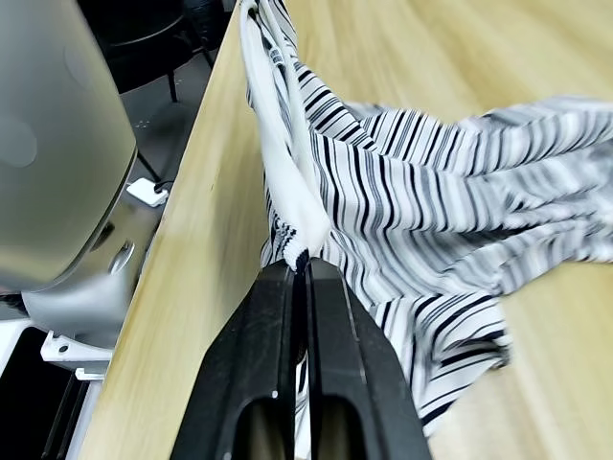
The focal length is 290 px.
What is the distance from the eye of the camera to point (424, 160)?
24.2 cm

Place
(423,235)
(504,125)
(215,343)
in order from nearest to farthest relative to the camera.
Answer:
(215,343)
(423,235)
(504,125)

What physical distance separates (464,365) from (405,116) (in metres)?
0.22

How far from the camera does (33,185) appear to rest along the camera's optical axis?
0.13 meters

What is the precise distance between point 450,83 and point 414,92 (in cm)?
4.7

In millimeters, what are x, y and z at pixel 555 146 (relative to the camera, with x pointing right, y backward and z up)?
(202, -234, 81)

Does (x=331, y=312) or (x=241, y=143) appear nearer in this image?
(x=331, y=312)

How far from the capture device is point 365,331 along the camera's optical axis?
2.50 inches

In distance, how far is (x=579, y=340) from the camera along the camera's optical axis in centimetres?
16.1

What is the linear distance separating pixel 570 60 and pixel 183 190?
1.616 ft

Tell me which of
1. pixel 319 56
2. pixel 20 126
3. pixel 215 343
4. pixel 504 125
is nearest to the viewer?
pixel 215 343

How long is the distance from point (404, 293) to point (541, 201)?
5.14 inches

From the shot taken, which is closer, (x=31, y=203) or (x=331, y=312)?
(x=331, y=312)

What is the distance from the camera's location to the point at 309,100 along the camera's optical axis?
26.5 cm

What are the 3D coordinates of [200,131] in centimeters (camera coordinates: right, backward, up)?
(-11.8, -33.0, 13.0)

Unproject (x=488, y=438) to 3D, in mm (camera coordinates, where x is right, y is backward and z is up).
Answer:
(87, -137, -91)

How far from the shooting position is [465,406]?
0.15 m

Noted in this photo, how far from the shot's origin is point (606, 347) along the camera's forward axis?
157mm

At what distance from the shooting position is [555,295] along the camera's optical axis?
0.18 meters

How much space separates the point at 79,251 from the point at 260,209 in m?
0.13

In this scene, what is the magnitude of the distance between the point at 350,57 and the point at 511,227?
13.55 inches

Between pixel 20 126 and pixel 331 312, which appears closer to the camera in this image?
pixel 331 312

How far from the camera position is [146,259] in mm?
228
